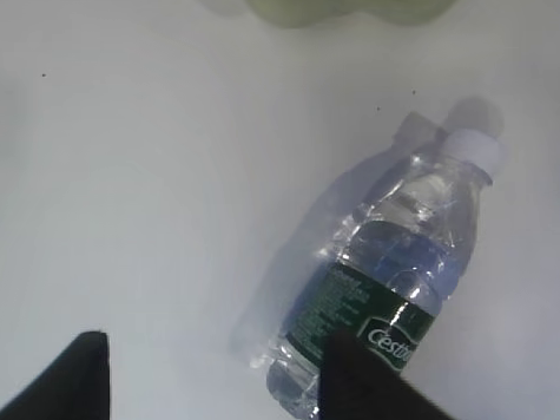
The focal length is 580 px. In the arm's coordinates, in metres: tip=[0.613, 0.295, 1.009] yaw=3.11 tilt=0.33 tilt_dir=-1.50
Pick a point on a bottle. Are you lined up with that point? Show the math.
Bottle: at (397, 255)
Going straight down, the gripper lands at: (222, 256)
Offset right in the image ≈ 0.090 m
Offset up in the image ≈ 0.007 m
Image right, in the arm's axes = (cos(yaw), sin(yaw)) = (cos(3.11), sin(3.11)) = (-1.000, 0.032)
Image up, in the arm's axes = (-sin(yaw), cos(yaw)) = (-0.032, -1.000)
Move = offset right × image right + offset up × image up = 0.090 × (-1.000, 0.032) + 0.007 × (-0.032, -1.000) = (-0.090, -0.004) m
Target = tip + move = (0.613, 0.295) + (-0.090, -0.004) = (0.523, 0.291) m
Distance to move = √((-0.090)² + (-0.004)²) = 0.090 m
Lined up (within 0.02 m)? 0.090 ≥ 0.02, so no
